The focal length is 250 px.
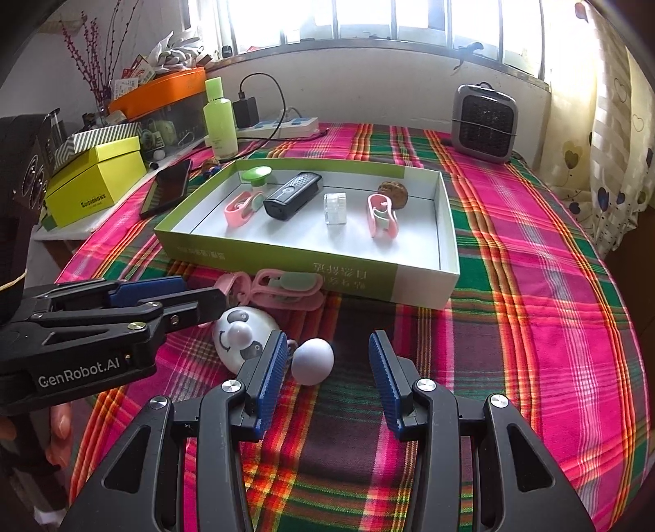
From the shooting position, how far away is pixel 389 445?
0.104 meters

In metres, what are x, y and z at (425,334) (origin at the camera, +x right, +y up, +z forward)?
(0.063, -0.037, 0.147)

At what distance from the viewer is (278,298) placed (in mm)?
161

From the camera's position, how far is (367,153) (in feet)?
1.146

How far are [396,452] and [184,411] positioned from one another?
10.0 cm

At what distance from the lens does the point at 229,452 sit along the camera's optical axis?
49 mm

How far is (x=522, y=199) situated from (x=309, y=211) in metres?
0.291

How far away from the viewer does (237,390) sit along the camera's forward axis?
74 millimetres

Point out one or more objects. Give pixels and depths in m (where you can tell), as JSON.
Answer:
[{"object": "grey-green roller", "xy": [287, 287], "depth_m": 0.152}, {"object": "green-sided box tray", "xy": [287, 258], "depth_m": 0.159}, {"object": "yellow box", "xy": [94, 180]}, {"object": "white panda-faced toy", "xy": [242, 336], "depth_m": 0.130}, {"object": "white ball", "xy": [313, 360], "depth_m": 0.120}]

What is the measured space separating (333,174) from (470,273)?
0.173 meters

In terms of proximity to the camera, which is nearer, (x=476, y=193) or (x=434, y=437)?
(x=434, y=437)

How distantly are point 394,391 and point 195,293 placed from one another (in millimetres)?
106

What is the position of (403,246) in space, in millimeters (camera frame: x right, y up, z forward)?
(64, 24, 199)

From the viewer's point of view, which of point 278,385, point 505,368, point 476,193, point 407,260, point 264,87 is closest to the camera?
point 278,385

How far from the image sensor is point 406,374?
3.32 inches

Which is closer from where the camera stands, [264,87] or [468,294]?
[468,294]

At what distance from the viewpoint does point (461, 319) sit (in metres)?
0.150

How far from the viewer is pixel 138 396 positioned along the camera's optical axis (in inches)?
4.79
